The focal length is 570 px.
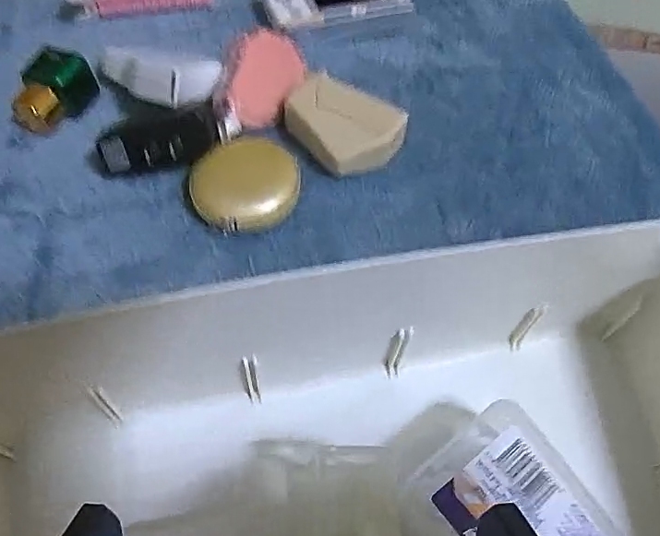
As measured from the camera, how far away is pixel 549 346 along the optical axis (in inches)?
9.71

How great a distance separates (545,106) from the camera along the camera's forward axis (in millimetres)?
328

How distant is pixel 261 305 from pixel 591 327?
0.16m

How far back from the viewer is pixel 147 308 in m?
0.15

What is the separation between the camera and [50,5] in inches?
14.17

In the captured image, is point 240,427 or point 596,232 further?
point 240,427

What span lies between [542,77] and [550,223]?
0.400 ft

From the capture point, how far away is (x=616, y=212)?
0.29m

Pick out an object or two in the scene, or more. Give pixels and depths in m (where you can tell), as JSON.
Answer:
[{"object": "gold round compact", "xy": [244, 186], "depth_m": 0.261}, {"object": "barcode label", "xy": [523, 495]}, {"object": "pink octagonal case", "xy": [262, 76], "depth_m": 0.287}, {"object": "green-and-gold bottle", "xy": [57, 87], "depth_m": 0.275}]

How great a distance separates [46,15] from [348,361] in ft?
1.11

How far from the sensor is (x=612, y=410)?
9.20 inches

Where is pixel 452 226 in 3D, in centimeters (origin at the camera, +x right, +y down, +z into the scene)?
(6.0, -2.1, 27.6)

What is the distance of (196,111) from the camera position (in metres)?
0.27

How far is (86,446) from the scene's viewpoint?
0.21m

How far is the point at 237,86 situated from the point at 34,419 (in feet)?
0.61

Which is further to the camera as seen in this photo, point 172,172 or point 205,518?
point 172,172

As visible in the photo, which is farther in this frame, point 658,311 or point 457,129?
point 457,129

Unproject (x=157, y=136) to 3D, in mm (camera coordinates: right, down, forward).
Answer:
(-82, -66, 261)
